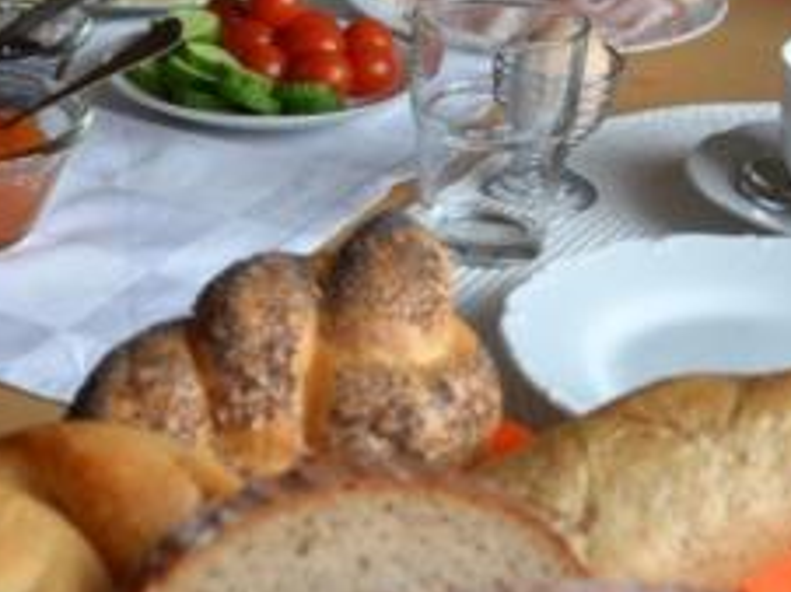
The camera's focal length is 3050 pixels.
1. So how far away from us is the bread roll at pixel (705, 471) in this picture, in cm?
86.5 centimetres or so.
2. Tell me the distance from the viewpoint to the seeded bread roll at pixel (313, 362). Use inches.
I'd estimate 38.2 inches.
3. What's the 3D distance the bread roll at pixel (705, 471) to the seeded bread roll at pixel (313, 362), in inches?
Looks like 5.8 inches.
